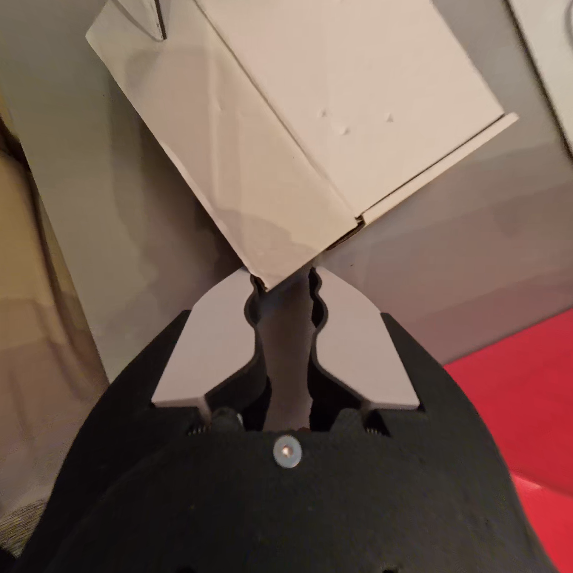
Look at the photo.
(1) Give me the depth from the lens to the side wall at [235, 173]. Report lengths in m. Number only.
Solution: 0.108
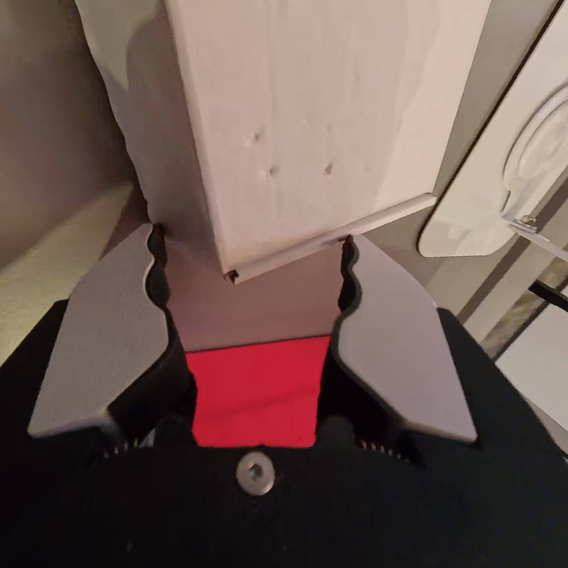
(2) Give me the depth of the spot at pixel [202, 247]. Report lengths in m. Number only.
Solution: 0.110
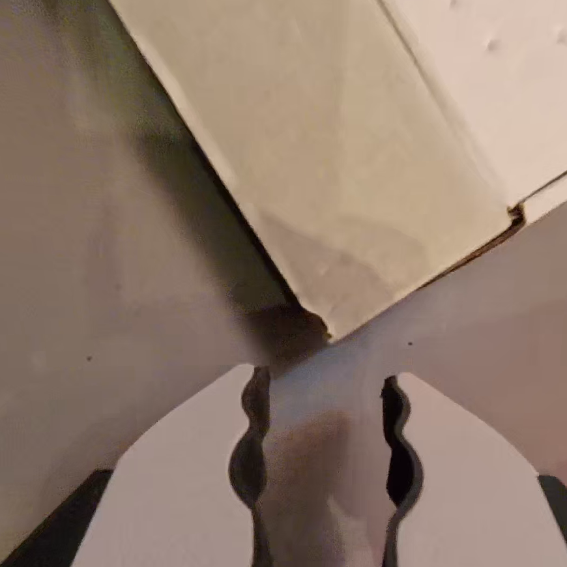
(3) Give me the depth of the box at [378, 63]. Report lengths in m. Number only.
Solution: 0.129
